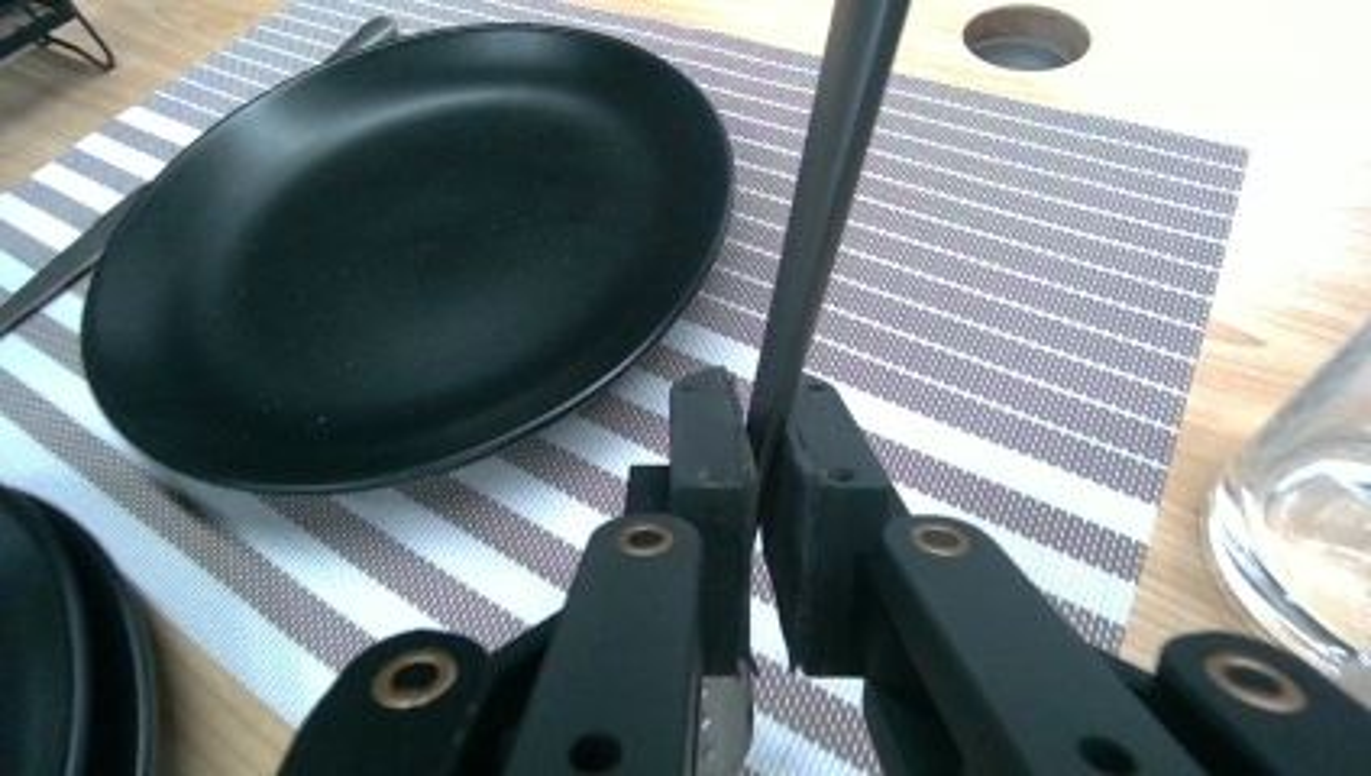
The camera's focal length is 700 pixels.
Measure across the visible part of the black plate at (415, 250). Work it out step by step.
Real span ≈ 20.5 cm
Opposite edges: (104, 410), (708, 108)
Span in the image = √((708 - 104)² + (410 - 108)²) = 675 px
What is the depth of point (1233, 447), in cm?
18.2
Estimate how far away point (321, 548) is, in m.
0.194
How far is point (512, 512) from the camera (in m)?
0.193
